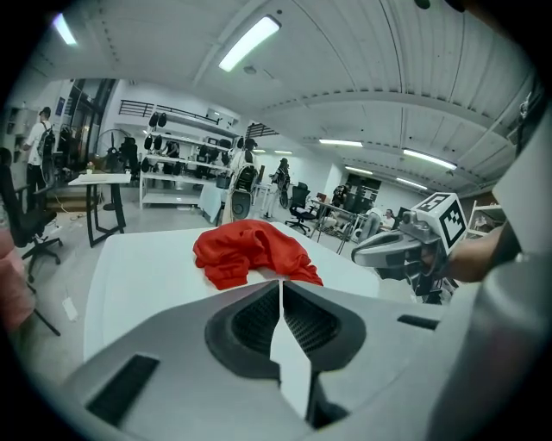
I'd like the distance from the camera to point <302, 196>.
3.16 m
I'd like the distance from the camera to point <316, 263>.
0.46 m
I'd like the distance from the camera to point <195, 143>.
2.13 m
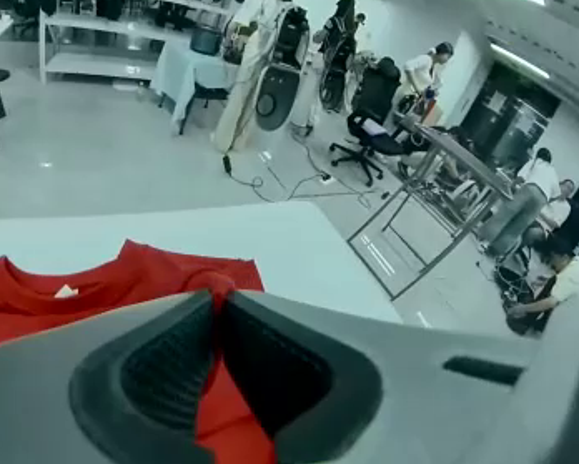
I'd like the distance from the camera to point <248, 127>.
1.82 m
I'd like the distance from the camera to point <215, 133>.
1.83 m
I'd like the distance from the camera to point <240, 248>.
0.35 m
